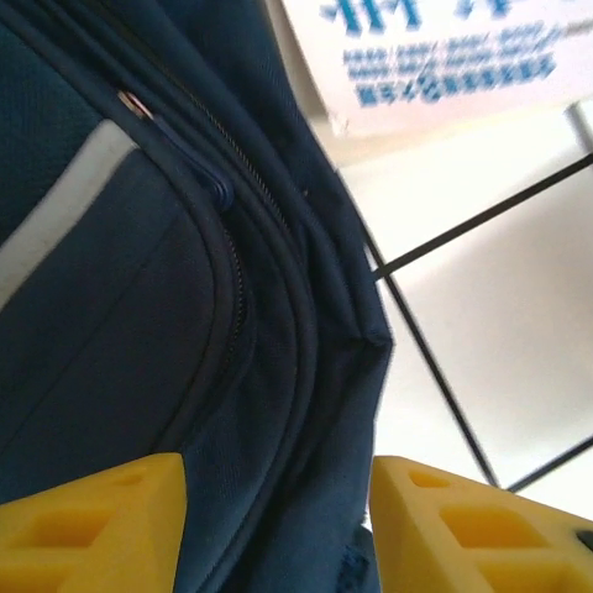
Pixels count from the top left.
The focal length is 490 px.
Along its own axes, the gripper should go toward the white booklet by 0.039 m right and 0.070 m up.
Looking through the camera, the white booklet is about 0.160 m away.
